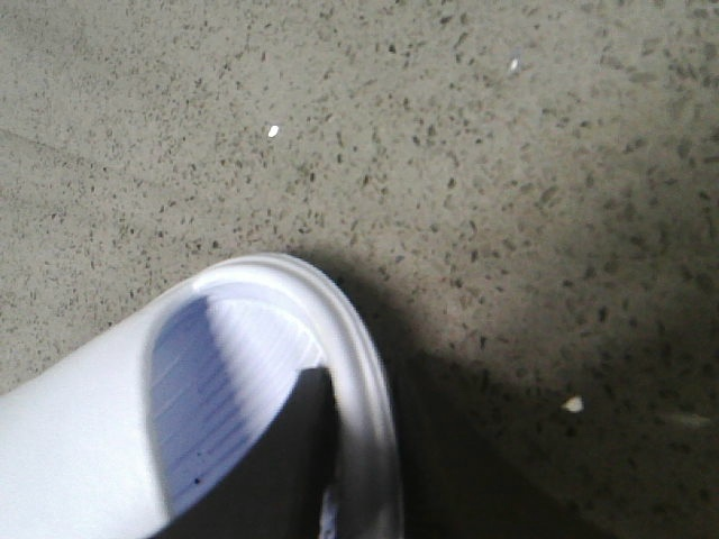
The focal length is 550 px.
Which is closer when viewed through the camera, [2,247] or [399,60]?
[399,60]

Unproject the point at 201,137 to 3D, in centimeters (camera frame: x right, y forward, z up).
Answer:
(-5.8, 19.8, 4.3)

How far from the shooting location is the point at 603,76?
117mm

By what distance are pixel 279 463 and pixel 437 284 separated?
0.06 meters

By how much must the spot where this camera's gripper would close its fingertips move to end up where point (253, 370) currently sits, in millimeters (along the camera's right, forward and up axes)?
(-26, 9, 6)

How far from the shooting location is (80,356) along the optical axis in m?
0.14

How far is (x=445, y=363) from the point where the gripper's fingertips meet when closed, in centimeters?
2.1

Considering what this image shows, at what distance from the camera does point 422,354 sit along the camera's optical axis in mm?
129

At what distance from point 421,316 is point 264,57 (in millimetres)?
109

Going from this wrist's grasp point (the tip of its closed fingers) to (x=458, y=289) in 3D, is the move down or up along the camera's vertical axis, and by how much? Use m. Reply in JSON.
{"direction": "up", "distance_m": 0.025}

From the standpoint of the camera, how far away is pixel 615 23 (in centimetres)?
11.8

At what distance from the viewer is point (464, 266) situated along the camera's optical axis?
127 millimetres

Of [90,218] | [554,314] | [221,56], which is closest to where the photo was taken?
[554,314]

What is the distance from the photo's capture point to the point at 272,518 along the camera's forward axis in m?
0.07

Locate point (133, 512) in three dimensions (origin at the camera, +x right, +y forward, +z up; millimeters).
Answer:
(-42, 102, -47)

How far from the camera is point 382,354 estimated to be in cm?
13.5

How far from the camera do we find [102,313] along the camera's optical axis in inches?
8.33

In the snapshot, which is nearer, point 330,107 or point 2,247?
point 330,107

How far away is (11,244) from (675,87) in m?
0.28

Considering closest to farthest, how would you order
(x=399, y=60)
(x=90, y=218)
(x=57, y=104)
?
(x=399, y=60), (x=90, y=218), (x=57, y=104)

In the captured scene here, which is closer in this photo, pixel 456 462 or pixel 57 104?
pixel 456 462

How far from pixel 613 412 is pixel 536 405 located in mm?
14

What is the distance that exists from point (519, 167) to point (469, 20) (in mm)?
44

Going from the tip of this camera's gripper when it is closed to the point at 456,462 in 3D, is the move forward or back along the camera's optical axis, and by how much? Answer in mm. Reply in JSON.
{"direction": "back", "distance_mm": 40}

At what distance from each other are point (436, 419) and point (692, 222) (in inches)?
2.37

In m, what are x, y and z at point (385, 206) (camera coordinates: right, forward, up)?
(0.006, 0.144, 0.014)

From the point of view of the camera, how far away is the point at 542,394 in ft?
0.37
